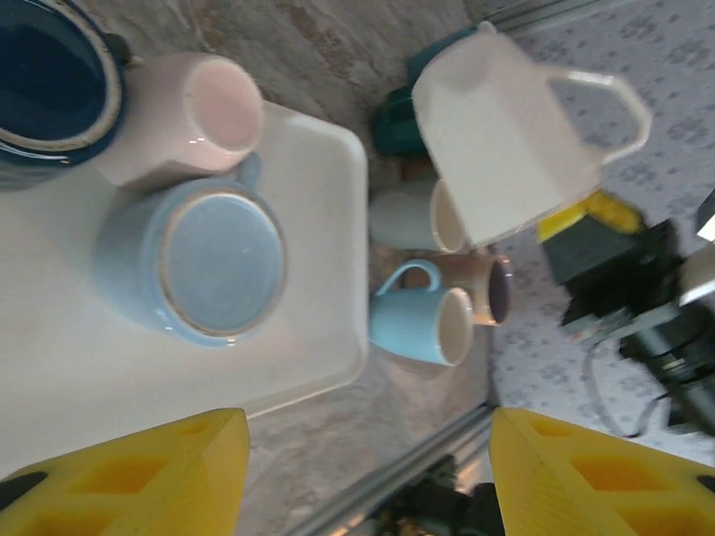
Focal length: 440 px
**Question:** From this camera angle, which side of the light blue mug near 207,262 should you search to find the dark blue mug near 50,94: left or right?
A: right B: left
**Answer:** B

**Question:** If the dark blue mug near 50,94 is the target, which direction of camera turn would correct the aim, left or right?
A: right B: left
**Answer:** B

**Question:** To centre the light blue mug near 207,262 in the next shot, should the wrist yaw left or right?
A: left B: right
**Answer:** A

